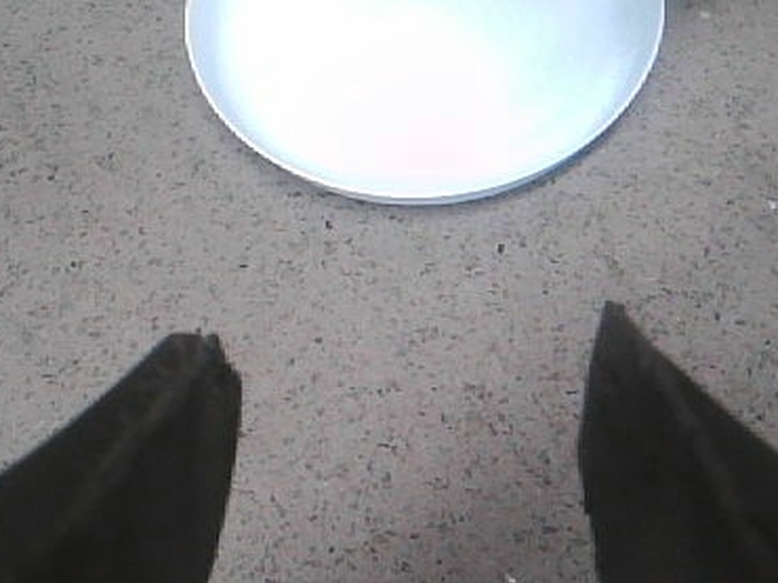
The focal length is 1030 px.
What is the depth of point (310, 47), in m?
0.41
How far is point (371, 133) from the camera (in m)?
0.38
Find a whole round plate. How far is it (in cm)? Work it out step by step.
Location: (423, 17)
Edges: (186, 19), (661, 19)
Span in pixels = 661 - 186 = 475 px
True span: about 18.1 cm
Depth = focal length * true span / span in pixels = 1030 * 18.1 / 475 = 39.2 cm
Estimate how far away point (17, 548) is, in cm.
7.3
